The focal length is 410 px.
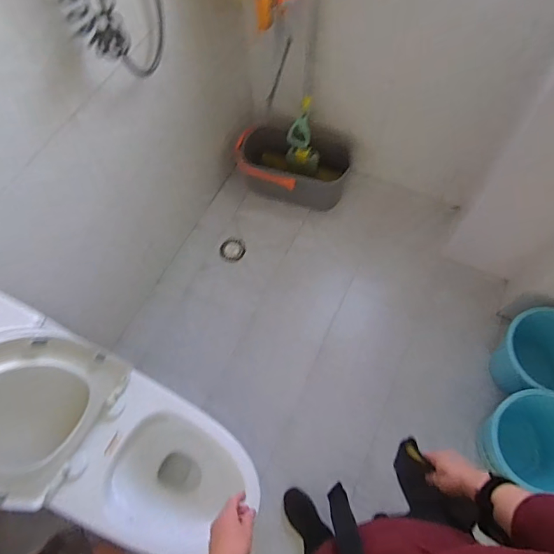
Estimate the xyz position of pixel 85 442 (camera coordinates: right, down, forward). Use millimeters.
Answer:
(-463, 403, 996)

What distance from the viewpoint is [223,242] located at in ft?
5.551

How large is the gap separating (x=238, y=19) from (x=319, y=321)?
108.5 centimetres

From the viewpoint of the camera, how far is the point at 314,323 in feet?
5.020

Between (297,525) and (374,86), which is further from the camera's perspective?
(374,86)

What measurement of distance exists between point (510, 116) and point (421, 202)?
0.428 metres

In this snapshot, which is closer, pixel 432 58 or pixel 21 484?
pixel 21 484

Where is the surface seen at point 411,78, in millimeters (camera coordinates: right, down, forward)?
(461, -678, 1436)

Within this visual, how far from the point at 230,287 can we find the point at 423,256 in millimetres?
772

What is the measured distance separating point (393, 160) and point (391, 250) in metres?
0.346

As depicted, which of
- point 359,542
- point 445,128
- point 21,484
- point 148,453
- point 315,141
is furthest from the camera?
point 315,141

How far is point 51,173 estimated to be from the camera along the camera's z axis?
105.8 centimetres

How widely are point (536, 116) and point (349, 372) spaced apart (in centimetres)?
99.6

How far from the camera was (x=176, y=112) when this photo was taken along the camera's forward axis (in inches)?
55.82

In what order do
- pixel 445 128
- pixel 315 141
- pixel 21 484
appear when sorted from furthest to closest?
pixel 315 141 > pixel 445 128 > pixel 21 484

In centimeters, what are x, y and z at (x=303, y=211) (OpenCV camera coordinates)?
(10.7, -26.2, 166.9)

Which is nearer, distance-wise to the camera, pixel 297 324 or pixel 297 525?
pixel 297 525

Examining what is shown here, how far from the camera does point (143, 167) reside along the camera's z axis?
1.361m

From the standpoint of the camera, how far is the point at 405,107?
1496 mm

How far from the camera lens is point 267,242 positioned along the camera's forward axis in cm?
166.5

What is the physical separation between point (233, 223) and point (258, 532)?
111.3cm

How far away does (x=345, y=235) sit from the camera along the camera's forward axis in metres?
1.663

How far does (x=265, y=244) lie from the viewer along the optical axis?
1663 millimetres
